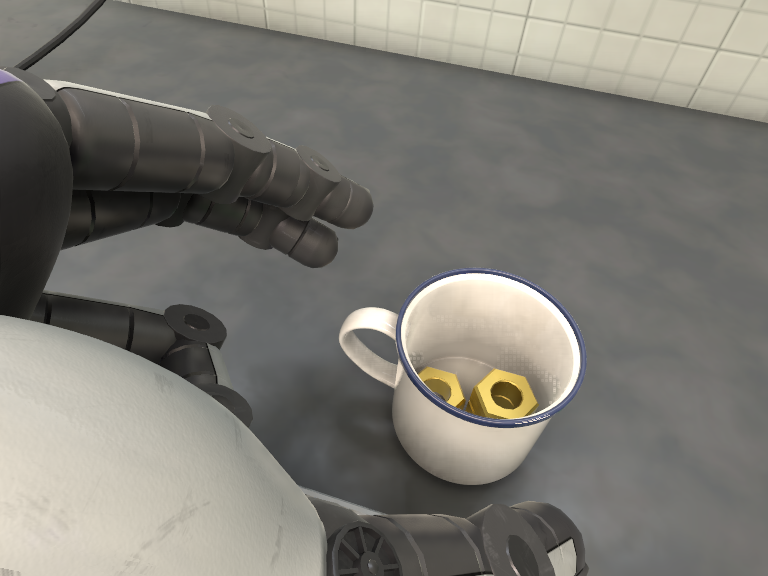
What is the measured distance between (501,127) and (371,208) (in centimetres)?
30.4

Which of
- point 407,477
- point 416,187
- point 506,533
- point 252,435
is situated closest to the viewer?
point 252,435

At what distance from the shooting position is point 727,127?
1.741ft

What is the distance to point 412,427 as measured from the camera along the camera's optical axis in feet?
0.833

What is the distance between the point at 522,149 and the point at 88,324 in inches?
16.20

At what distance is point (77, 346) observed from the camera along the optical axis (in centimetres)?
7.1

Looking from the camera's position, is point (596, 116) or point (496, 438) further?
point (596, 116)

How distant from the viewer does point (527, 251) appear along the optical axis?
392 millimetres

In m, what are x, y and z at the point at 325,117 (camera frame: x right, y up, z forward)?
(-0.058, 0.168, 0.501)

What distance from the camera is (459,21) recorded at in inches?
21.93

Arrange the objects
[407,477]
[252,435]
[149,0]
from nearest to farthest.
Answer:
[252,435] < [407,477] < [149,0]

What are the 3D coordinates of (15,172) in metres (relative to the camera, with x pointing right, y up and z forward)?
(-0.074, 0.023, 0.103)

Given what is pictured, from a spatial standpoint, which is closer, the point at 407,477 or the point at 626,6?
the point at 407,477

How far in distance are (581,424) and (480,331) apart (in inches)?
3.15

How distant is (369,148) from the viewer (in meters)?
0.471

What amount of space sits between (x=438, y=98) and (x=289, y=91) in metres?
0.156

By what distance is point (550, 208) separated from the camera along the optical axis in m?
0.427

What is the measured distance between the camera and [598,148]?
1.612 ft

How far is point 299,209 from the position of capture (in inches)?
9.21

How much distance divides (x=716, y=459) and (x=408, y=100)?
0.414 meters

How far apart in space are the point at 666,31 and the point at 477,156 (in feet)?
0.785

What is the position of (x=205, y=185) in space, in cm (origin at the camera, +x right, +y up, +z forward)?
(-6.5, 3.7, 18.6)

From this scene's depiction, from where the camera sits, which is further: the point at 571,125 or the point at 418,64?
the point at 418,64
